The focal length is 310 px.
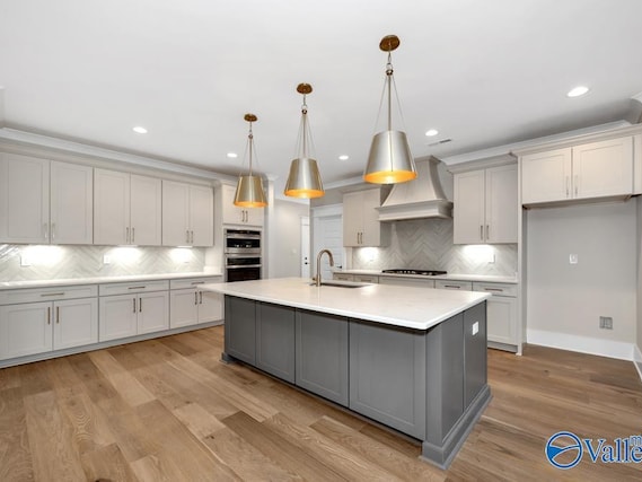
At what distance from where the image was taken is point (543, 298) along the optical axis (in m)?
3.90

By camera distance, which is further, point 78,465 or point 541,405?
point 541,405

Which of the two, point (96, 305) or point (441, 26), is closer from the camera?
point (441, 26)

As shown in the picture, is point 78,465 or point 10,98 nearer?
point 78,465

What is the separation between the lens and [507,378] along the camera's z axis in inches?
116

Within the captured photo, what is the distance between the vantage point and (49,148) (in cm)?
383

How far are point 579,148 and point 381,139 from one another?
2.68 metres

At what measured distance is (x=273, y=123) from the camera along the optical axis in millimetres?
3452

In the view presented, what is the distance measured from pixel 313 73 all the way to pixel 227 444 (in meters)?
2.76

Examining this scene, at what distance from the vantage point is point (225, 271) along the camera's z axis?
513 centimetres

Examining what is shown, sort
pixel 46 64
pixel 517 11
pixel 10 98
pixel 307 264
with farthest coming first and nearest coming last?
pixel 307 264 > pixel 10 98 > pixel 46 64 > pixel 517 11

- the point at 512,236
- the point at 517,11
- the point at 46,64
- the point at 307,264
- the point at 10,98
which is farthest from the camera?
the point at 307,264

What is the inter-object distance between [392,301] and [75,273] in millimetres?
4288

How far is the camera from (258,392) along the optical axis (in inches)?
106

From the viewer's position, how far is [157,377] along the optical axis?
9.98 feet

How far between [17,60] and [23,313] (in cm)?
258

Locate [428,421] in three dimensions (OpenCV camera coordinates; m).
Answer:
(0.64, 1.08, 1.83)

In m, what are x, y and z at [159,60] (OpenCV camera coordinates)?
(-1.20, -1.34, 2.30)

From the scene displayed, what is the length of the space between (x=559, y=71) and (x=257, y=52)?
2353 mm

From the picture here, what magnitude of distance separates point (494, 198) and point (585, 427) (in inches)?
105

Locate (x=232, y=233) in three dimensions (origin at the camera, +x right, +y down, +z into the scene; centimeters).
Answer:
(-150, -14, 528)

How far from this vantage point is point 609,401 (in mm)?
2480

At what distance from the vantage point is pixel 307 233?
26.5 feet
